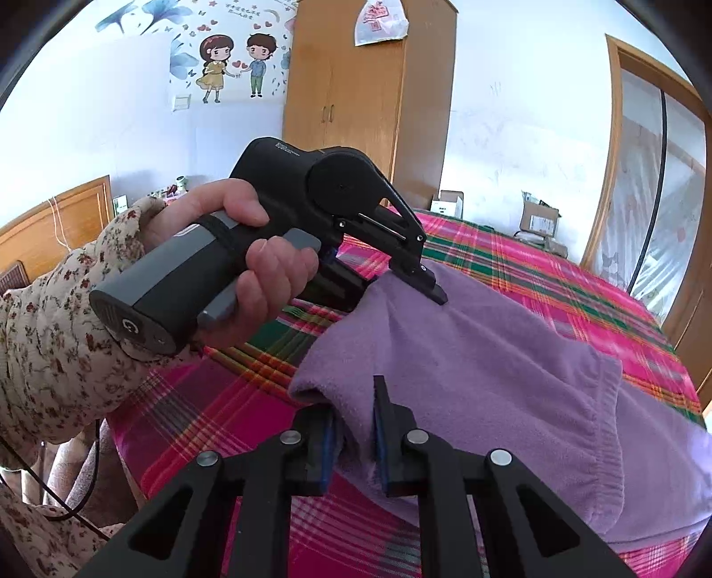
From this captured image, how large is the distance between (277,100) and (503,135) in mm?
1325

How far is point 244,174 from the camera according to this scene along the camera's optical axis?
0.132 metres

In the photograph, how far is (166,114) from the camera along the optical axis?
2.731 ft

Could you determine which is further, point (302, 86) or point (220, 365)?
point (302, 86)

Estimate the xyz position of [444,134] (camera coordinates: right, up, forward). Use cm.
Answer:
(52.8, 102.8, 127.2)

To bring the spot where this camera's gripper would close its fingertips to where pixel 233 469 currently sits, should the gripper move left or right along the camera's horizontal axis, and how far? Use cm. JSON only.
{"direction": "left", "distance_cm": 3.6}

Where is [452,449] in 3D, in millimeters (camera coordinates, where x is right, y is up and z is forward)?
(29, -40, 68)

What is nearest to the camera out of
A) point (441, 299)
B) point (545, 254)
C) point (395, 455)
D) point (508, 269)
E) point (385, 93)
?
point (395, 455)

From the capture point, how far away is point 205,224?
108mm

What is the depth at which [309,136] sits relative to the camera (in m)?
1.264

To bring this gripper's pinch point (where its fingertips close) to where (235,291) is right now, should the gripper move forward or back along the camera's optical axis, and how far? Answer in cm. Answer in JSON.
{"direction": "back", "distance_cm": 2.2}

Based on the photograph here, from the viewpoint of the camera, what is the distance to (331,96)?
106.2 cm

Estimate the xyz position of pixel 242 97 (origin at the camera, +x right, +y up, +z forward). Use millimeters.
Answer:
(-616, 1199, 1080)

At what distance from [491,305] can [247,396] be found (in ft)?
0.663

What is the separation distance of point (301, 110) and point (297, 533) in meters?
1.687

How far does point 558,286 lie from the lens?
0.374 m

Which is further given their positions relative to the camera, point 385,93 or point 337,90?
point 337,90

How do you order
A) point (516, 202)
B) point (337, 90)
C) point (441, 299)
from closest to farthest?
point (441, 299), point (337, 90), point (516, 202)

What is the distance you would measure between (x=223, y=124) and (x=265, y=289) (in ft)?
5.118

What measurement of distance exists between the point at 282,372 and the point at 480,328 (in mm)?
150

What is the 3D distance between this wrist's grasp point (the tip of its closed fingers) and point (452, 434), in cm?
6.0

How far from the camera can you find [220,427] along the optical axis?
5.68 inches

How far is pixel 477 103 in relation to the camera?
1087mm

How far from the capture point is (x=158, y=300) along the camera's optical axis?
79 millimetres

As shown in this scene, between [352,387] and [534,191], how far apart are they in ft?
5.108

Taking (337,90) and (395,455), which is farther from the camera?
(337,90)

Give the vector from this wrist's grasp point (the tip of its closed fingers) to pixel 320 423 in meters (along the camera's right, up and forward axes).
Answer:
(-0.012, -0.001, -0.043)
